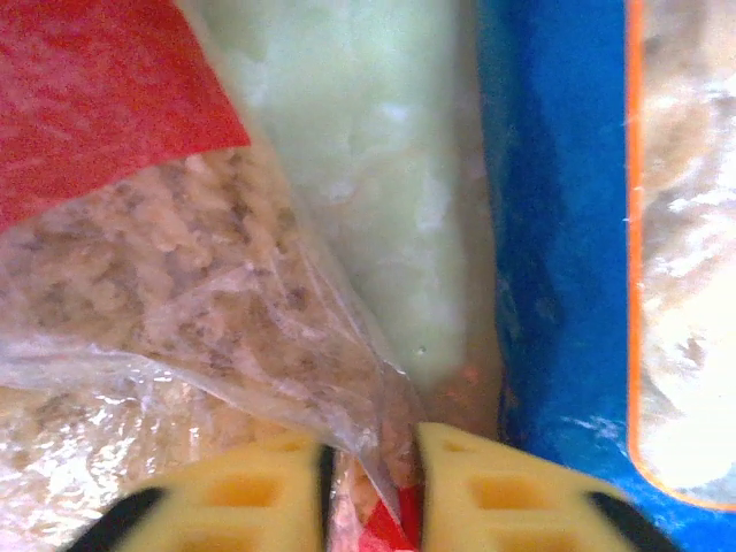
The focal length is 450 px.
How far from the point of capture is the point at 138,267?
11.5 cm

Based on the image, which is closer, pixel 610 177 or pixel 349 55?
pixel 610 177

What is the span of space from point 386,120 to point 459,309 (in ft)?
0.169

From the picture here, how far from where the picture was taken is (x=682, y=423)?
8.1 centimetres

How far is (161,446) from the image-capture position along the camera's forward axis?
0.406ft

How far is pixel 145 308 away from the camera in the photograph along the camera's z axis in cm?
11.6

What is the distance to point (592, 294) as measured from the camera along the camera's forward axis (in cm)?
7.8

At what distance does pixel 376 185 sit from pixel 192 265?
5.0 centimetres

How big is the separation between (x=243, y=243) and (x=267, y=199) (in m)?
0.012

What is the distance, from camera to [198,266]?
0.112 metres

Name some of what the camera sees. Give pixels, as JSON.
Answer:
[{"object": "red plastic pasta bag", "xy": [104, 104]}]

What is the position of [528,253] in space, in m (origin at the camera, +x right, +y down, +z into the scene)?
(0.031, -0.004, 0.086)

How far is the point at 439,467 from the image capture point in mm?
70

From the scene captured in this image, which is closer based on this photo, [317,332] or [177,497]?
[177,497]

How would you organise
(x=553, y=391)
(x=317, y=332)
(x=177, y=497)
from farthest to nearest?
(x=317, y=332)
(x=553, y=391)
(x=177, y=497)

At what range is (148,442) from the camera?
12.5 cm

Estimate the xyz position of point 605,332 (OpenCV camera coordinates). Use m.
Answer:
(0.042, 0.010, 0.079)

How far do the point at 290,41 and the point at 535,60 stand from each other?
6.0cm
